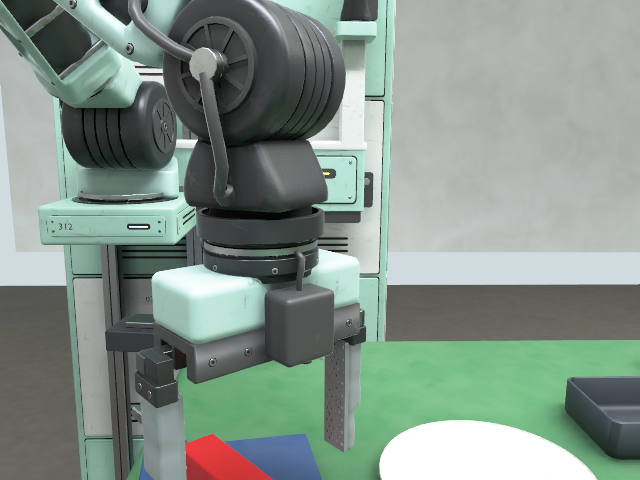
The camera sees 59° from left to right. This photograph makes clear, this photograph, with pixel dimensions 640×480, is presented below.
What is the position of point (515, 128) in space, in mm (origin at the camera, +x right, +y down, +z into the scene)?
(1681, -959, 4911)

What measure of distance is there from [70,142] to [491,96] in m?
4.61

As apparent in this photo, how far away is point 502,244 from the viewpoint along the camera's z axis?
509.8 centimetres

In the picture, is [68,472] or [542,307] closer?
[68,472]

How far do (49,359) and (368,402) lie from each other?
247.3cm

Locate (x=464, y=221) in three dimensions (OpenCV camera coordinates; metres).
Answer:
(1.277, -0.163, 5.045)

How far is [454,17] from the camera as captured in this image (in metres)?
4.72

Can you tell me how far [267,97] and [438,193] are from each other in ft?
15.94

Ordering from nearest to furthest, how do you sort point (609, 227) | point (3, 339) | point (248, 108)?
point (248, 108) → point (3, 339) → point (609, 227)

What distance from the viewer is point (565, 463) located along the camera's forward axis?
1.452 feet

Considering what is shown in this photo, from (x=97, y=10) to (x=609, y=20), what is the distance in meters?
5.42

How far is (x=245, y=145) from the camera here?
0.27 meters

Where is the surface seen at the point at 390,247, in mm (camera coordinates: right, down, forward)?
(625, 66, 5061)

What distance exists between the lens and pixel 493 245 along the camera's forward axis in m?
5.10

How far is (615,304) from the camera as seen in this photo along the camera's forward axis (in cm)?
357.1

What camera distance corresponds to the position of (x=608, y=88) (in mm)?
4880

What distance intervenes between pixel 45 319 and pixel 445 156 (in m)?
3.35

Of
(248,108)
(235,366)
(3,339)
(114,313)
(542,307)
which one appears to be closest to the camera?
(248,108)

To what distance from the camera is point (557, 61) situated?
4.82 metres

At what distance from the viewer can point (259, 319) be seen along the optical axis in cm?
29.3

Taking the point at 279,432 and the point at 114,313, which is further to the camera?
the point at 114,313

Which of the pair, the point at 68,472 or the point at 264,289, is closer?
the point at 264,289

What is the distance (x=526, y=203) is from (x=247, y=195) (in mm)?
5119
